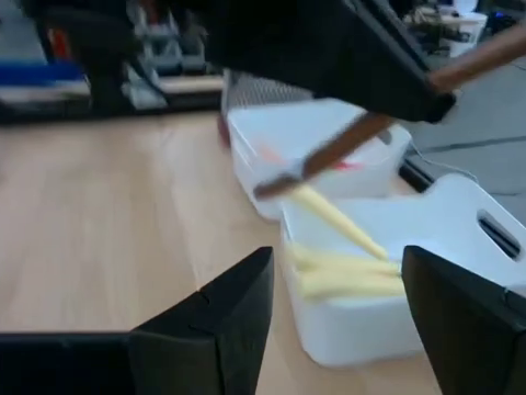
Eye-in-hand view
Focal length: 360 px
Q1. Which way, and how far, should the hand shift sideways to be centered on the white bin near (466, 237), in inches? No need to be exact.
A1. 6 in to the right

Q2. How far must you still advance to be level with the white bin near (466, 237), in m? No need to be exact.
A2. 0.22 m

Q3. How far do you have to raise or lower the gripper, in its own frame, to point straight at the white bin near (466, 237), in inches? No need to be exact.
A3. 4 in down

